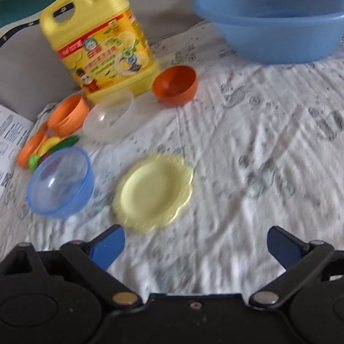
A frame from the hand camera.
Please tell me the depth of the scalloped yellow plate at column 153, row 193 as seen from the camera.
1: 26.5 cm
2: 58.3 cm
1
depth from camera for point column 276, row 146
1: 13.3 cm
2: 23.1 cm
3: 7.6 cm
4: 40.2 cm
2
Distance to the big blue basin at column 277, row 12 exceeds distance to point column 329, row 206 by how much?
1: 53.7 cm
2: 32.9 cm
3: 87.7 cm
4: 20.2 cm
4
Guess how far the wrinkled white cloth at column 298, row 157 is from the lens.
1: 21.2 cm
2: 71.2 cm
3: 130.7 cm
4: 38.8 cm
1
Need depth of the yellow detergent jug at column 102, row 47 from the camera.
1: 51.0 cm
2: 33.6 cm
2
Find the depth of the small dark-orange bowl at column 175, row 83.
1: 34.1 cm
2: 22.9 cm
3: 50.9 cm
1
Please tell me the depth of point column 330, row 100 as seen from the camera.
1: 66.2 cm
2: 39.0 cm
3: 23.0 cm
3
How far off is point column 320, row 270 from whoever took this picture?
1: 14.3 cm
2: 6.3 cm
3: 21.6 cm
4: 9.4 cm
2
